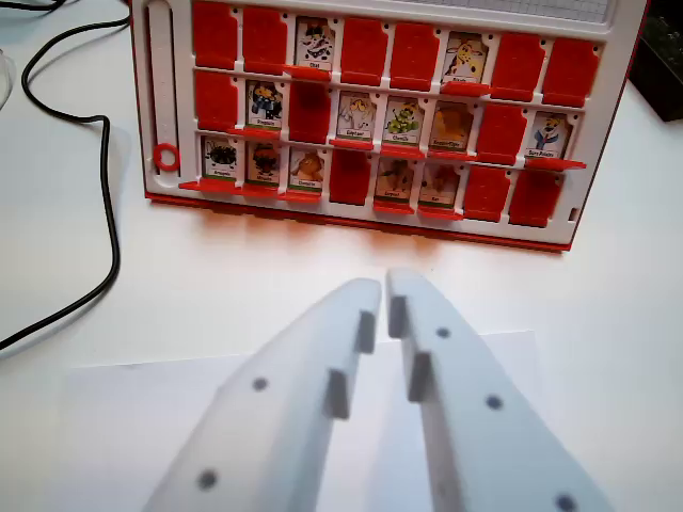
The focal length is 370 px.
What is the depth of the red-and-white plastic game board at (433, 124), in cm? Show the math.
Physical span ≈ 30.8 cm
Opposite edges: (140, 124), (609, 124)
Span in pixels = 609 − 140 = 469 px
Depth = focal length × physical span / span in pixels = 370 × 30.8 / 469 = 24.3 cm
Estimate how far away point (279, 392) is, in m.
0.06
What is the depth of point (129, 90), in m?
0.33
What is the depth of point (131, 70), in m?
0.34
